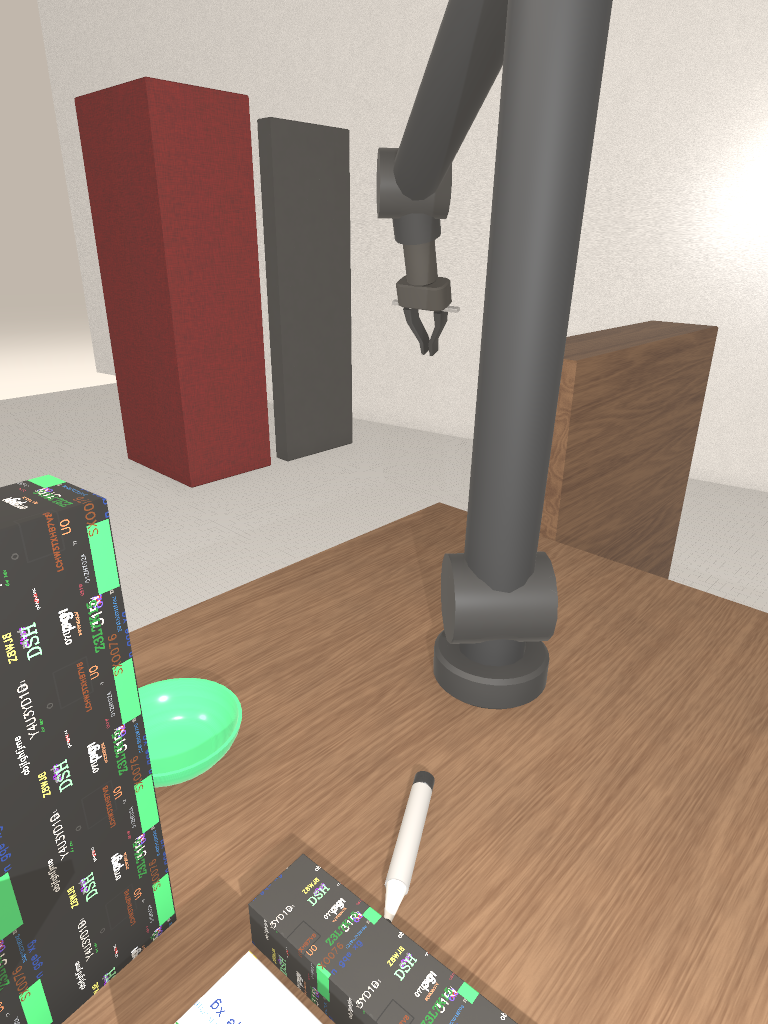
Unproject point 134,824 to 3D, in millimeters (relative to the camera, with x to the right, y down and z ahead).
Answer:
(-145, 182, 381)

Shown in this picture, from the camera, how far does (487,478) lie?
557 millimetres

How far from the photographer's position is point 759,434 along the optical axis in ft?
9.476

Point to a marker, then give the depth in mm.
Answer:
(408, 843), 468 mm

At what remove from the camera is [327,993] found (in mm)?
370

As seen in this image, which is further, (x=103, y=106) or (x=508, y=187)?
(x=103, y=106)

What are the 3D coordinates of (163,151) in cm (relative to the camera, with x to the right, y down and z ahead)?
(-82.1, -134.3, 244.1)

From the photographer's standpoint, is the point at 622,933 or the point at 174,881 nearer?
the point at 622,933

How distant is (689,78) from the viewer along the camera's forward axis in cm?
261.8

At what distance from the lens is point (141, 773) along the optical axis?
37.6cm

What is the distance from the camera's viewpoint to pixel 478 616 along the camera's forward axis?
598 mm

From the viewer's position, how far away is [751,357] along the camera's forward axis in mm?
2811

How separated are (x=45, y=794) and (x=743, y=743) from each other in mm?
560

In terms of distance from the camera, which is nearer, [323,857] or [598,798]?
[323,857]

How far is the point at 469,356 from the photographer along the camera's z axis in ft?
11.557

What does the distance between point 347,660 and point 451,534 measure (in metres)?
0.352

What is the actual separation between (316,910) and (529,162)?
0.502 m

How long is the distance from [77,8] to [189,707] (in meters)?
5.311
